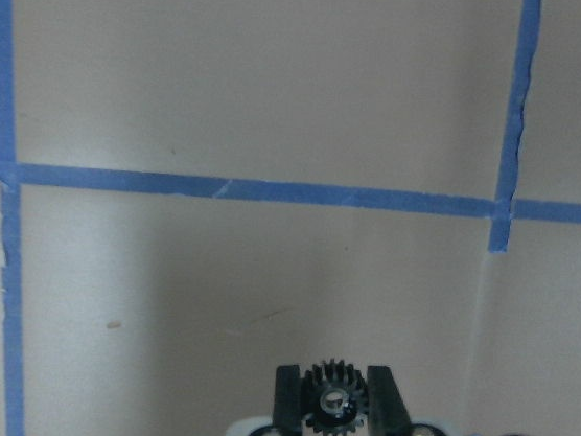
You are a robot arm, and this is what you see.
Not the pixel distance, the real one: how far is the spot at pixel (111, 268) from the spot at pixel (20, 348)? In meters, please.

0.064 m

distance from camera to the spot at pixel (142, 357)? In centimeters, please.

24.9 cm

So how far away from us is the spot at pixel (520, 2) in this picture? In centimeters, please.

22.6 cm

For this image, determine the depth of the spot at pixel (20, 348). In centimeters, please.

24.7 cm

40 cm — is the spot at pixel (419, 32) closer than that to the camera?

yep

